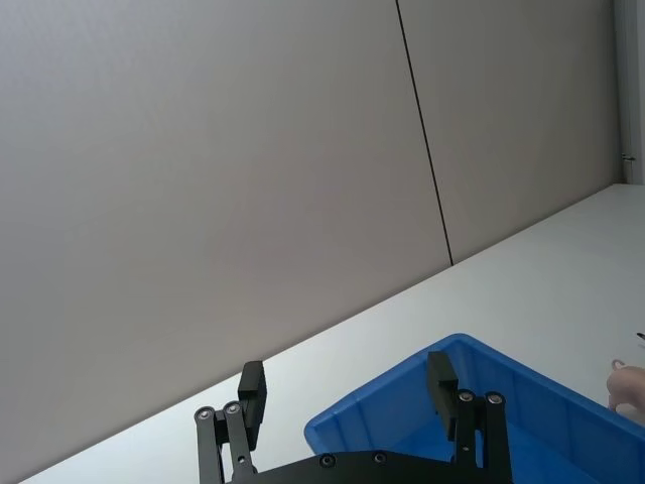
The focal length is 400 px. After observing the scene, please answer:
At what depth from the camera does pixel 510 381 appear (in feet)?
1.090

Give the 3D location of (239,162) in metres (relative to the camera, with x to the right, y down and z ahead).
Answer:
(-0.110, -0.095, 0.514)

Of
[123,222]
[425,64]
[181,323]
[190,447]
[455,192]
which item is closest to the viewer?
[190,447]

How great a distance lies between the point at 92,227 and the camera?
0.462 metres

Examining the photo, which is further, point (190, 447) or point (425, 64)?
point (425, 64)

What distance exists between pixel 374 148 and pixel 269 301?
26.9 cm

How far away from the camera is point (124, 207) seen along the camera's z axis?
0.471m

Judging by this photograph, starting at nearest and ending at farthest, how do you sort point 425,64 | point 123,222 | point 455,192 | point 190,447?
point 190,447, point 123,222, point 425,64, point 455,192

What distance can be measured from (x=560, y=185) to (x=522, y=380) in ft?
1.799

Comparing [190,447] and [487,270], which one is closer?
[190,447]

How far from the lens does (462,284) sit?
60.6 cm

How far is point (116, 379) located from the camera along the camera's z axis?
500mm

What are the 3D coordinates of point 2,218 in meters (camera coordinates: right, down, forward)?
(-0.348, -0.019, 0.426)

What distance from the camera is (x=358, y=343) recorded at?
54.3 centimetres

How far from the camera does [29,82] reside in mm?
418

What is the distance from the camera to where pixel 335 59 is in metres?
0.538

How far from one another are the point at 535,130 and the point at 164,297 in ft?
2.156

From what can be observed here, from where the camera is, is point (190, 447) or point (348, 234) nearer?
point (190, 447)

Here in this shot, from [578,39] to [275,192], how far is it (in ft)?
1.973

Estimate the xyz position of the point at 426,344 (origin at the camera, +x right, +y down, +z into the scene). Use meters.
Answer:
(0.129, 0.136, 0.499)

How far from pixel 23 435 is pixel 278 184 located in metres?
0.433

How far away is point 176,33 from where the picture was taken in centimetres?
46.1

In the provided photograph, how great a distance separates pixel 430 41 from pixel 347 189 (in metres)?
0.252
